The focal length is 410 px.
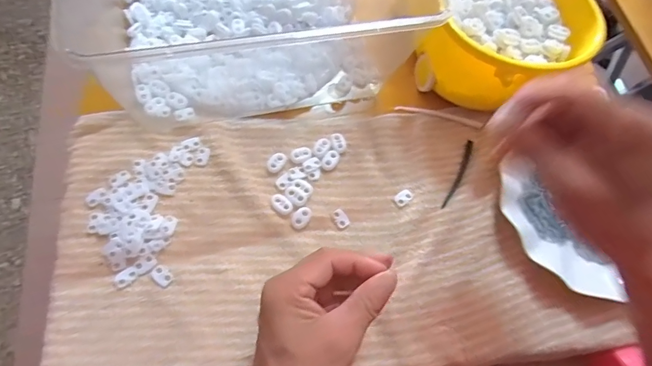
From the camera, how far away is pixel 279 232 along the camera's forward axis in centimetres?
38.2

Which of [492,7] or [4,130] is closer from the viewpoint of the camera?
[492,7]

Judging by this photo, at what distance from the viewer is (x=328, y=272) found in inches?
11.04

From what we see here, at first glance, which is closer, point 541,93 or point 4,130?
point 541,93

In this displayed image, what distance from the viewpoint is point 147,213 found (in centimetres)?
36.7

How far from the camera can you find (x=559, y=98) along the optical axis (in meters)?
0.263

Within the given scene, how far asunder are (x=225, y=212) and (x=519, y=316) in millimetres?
285

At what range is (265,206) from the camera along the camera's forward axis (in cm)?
38.9

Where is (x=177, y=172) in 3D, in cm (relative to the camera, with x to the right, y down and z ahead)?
(-14.3, -1.0, 38.9)

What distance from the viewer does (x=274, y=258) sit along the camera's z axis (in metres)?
0.373

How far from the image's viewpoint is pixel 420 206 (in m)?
0.409

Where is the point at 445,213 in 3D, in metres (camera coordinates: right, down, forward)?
(0.114, 0.029, 0.404)

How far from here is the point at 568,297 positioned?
0.382 meters

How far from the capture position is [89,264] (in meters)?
0.347

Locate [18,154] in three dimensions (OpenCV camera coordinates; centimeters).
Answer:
(-68.1, -6.3, 88.0)

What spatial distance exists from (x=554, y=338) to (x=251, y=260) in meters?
0.280

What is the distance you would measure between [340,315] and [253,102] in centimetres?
24.1

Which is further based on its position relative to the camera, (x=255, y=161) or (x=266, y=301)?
(x=255, y=161)

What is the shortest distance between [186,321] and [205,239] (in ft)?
0.231

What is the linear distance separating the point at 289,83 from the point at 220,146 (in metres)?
0.099

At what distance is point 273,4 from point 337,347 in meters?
0.364

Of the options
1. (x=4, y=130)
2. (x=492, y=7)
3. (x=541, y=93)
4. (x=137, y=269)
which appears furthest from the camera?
(x=4, y=130)

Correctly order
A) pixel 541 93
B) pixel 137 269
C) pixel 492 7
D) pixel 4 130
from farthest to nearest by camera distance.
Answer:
pixel 4 130, pixel 492 7, pixel 137 269, pixel 541 93
